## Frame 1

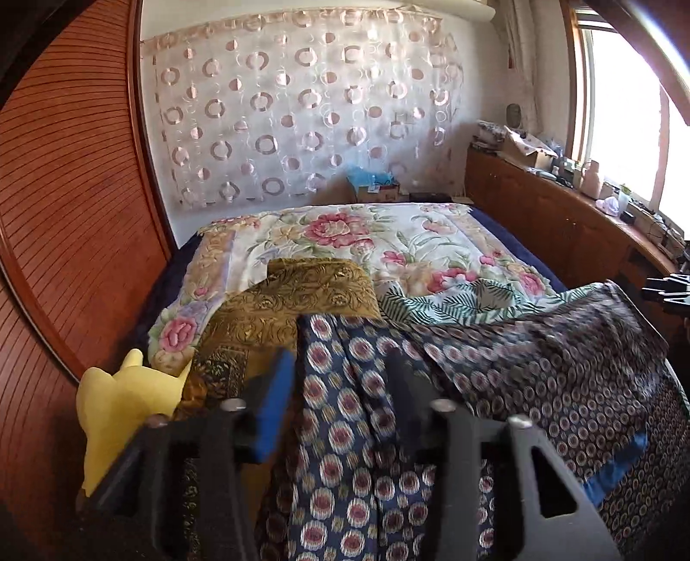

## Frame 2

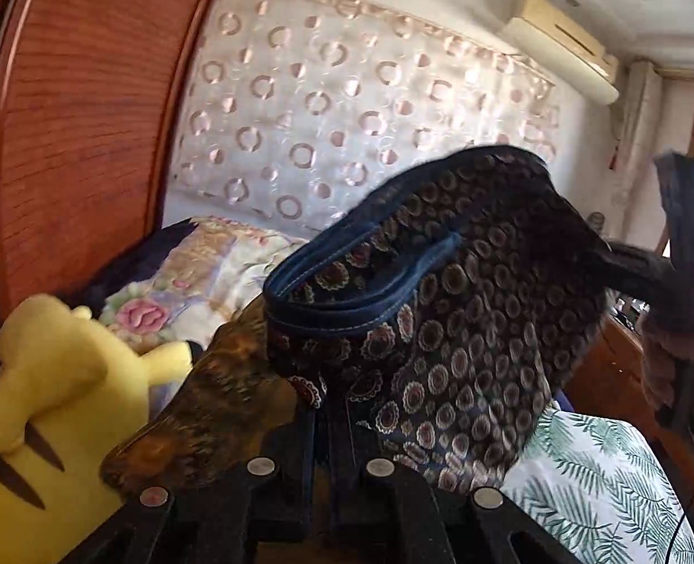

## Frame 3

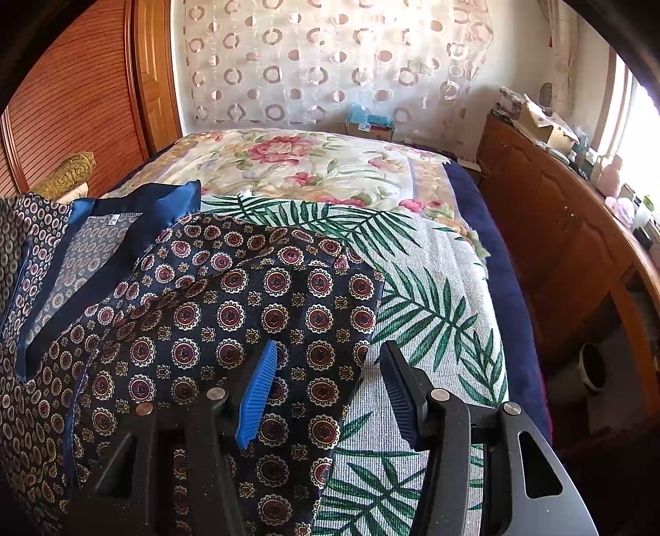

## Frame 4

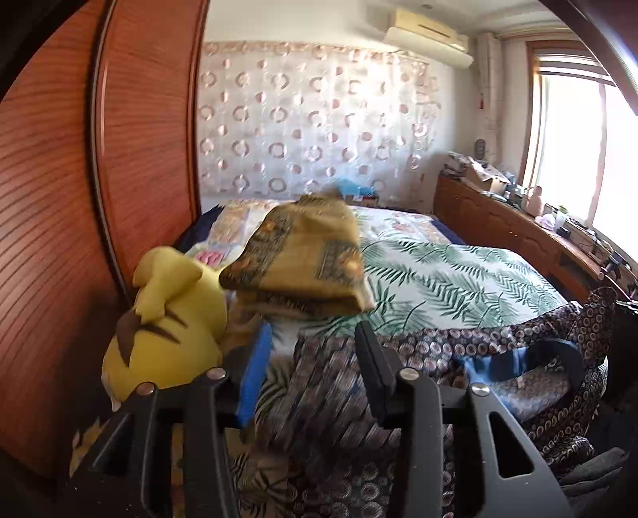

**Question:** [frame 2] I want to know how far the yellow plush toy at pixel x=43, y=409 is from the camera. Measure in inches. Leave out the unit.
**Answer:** 8.6

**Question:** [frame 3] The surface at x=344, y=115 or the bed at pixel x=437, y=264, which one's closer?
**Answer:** bed at pixel x=437, y=264

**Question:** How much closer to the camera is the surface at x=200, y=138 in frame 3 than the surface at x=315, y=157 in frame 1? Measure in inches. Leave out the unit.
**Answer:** 25.8

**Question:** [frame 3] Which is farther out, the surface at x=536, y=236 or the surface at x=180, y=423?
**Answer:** surface at x=536, y=236

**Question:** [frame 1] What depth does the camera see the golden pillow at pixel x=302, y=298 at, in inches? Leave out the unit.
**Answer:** 9.0

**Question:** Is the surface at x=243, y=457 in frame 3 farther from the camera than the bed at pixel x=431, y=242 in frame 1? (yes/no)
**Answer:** no

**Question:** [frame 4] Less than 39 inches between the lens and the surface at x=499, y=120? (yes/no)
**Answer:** no

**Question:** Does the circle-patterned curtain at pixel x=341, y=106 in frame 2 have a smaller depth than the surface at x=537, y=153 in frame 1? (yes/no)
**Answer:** no

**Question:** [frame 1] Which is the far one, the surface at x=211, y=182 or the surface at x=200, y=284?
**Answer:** surface at x=211, y=182

